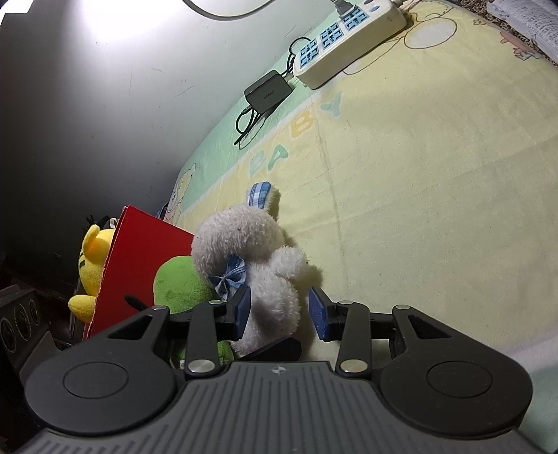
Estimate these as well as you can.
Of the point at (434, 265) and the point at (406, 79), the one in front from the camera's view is the point at (434, 265).
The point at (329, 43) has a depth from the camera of 26.0 cm.
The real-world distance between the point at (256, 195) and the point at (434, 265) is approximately 18.2 cm.
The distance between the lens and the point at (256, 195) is 25.9 cm.
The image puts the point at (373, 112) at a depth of 20.6 cm.
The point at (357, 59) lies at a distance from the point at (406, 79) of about 10.3 cm.
